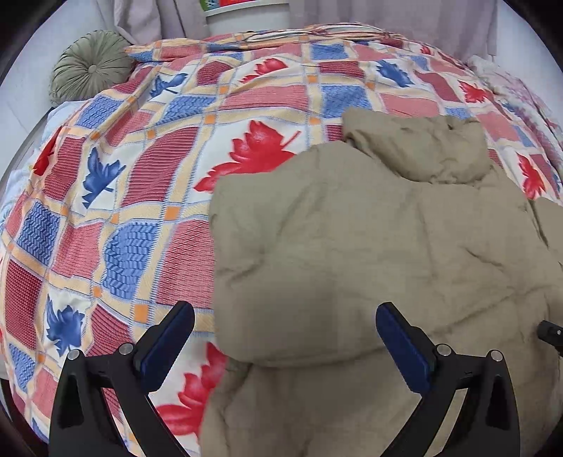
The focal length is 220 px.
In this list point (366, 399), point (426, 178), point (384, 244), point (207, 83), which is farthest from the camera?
point (207, 83)

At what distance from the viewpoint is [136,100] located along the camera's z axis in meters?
0.339

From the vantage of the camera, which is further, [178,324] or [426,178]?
[426,178]

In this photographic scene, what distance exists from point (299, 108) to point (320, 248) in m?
0.256

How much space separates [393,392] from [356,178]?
204mm

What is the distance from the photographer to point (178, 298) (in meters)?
0.190

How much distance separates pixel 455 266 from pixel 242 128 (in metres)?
0.324

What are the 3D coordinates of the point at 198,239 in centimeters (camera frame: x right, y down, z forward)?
(-9.0, -0.1, 21.9)

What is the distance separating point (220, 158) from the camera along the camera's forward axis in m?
0.273

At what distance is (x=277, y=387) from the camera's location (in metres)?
0.139

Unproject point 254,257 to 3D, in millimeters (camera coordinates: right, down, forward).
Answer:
(-23, 14, 175)

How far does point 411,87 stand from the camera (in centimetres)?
33.2

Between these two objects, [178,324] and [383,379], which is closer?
[178,324]

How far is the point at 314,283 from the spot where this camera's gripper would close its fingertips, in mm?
41

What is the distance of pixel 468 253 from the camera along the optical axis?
15.6 cm

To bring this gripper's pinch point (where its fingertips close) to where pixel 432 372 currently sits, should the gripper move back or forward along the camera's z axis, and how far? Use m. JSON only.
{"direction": "back", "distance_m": 0.078}

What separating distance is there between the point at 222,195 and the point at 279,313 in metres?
0.119

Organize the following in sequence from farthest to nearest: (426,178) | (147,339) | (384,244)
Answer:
(426,178)
(384,244)
(147,339)

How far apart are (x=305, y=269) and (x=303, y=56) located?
53.0 cm

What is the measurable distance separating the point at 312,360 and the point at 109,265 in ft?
0.860

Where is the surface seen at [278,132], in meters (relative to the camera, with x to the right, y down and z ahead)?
(-0.007, -0.161, 0.295)

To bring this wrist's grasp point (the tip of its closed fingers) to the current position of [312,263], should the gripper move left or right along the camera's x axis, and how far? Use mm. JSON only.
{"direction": "right", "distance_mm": 24}

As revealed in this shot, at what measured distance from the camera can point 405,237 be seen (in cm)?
17.2

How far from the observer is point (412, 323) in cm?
14.2

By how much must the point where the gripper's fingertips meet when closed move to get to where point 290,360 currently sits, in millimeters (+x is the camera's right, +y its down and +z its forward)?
(5, 53, 12)

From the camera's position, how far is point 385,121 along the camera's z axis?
0.228 m

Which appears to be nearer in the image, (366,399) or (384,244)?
(366,399)
